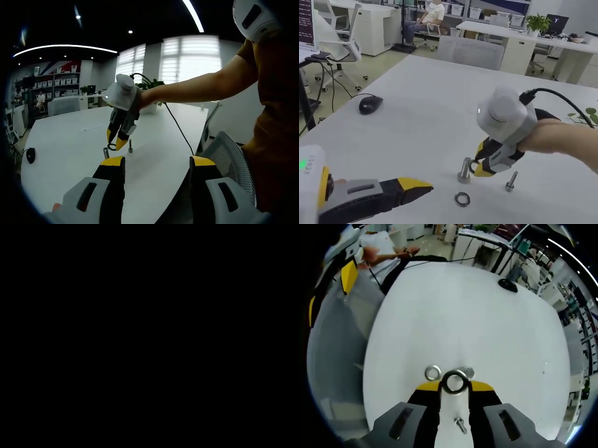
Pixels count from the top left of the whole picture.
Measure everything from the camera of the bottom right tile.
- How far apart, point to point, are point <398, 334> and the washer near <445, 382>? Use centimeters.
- 16.8 centimeters
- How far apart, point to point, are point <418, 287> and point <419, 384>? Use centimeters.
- 27.9 centimeters
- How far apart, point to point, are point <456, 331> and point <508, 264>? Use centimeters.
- 218.7 centimeters
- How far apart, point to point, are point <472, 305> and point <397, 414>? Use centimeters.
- 30.1 centimeters
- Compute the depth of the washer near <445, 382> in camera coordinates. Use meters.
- 0.117 meters
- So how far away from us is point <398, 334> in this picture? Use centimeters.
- 21.6 centimeters
